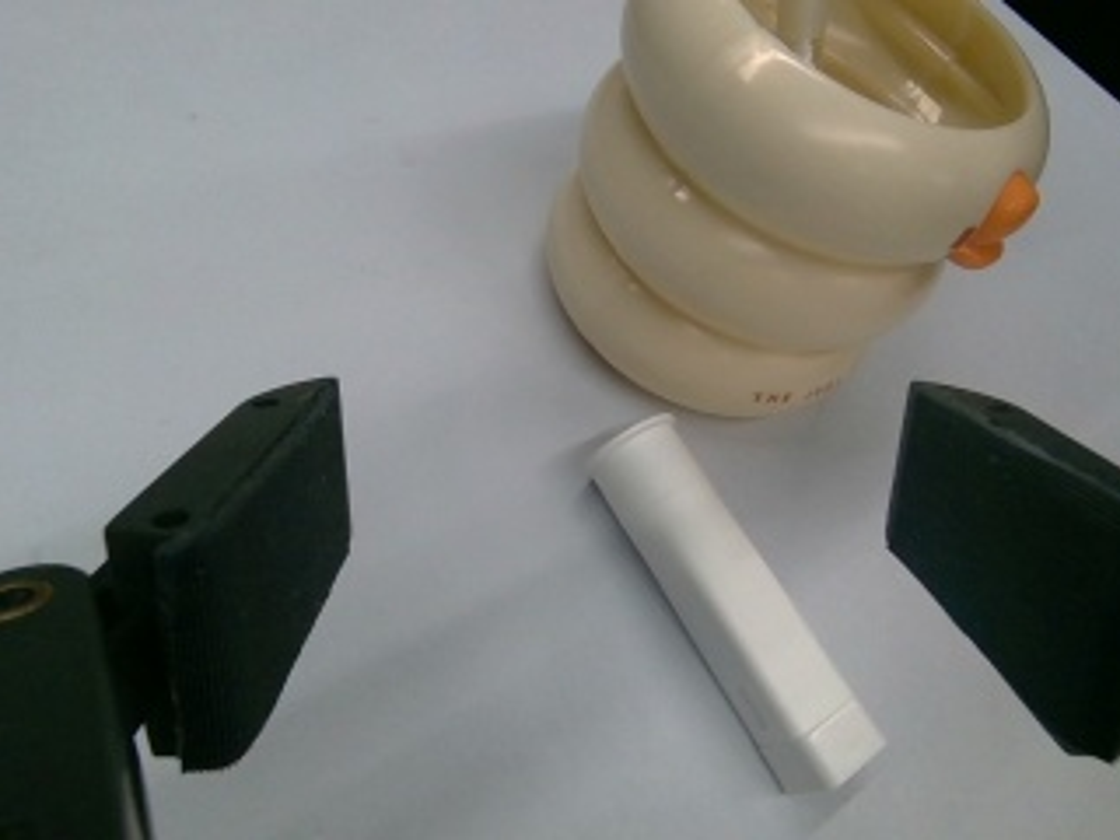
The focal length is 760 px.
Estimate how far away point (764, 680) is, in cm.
16.2
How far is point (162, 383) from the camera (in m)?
0.18
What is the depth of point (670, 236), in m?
0.17
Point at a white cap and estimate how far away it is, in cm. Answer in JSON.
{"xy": [729, 607], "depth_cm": 16.6}
